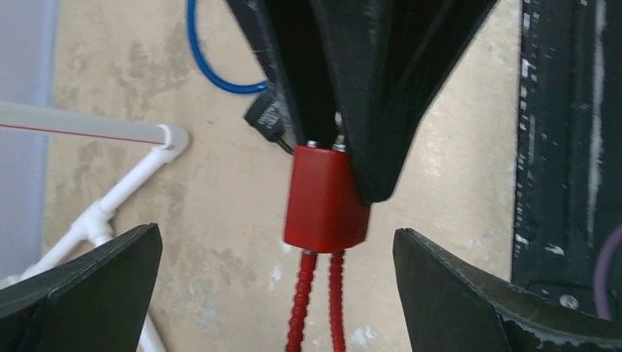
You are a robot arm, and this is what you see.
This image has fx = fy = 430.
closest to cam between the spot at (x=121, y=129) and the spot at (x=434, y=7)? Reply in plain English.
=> Of the spot at (x=121, y=129) and the spot at (x=434, y=7), the one in front from the camera's view is the spot at (x=434, y=7).
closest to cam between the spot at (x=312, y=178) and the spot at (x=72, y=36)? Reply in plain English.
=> Of the spot at (x=312, y=178) and the spot at (x=72, y=36), the one in front from the camera's view is the spot at (x=312, y=178).
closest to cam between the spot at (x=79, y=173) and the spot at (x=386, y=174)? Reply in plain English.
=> Of the spot at (x=79, y=173) and the spot at (x=386, y=174), the one in front from the camera's view is the spot at (x=386, y=174).
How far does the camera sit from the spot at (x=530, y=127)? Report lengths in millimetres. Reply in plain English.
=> The spot at (x=530, y=127) appears at a camera distance of 420 millimetres.
